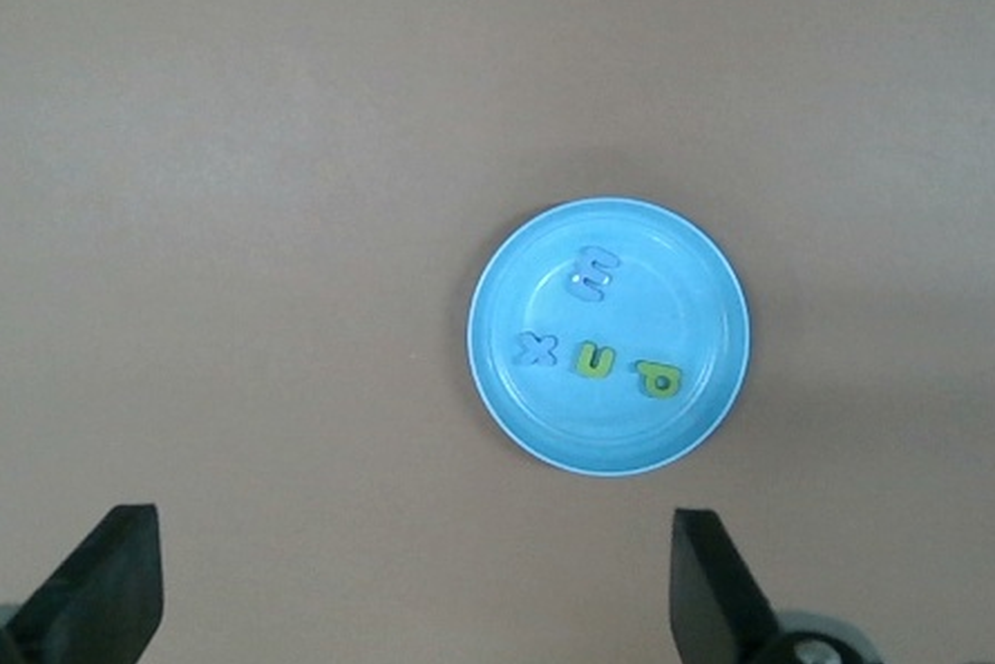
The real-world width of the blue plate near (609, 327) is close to 200 mm.
